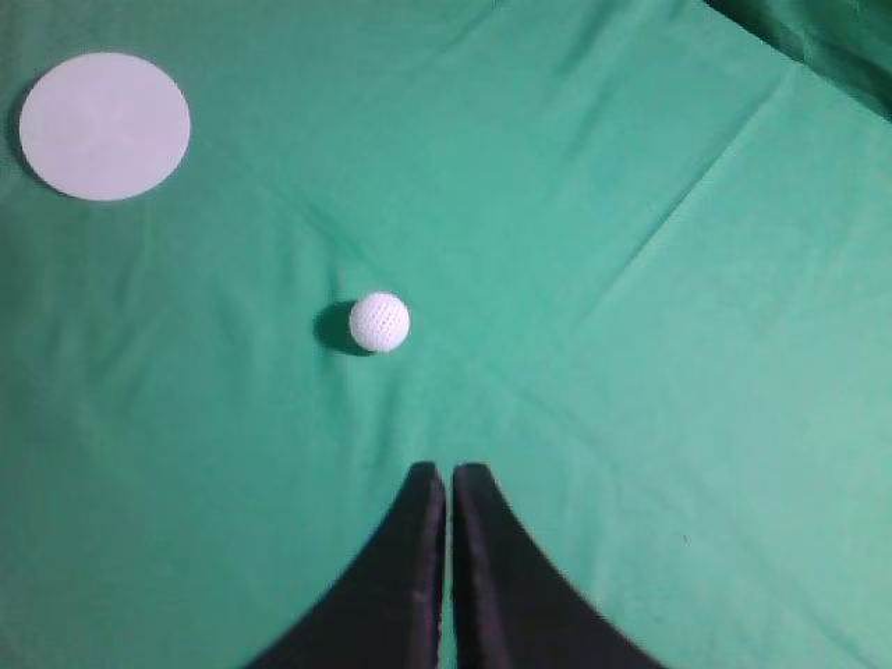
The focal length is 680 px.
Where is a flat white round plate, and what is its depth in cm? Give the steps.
Location: (105, 126)
Edge pixels: (18, 126), (191, 126)
Apparent span = 191 - 18 = 173 px
Actual span ~ 12.9 cm
Depth = focal length * actual span / apparent span = 680 * 12.9 / 173 = 50.7 cm
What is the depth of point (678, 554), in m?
0.437
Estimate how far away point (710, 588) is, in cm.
43.0
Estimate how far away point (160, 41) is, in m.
0.567
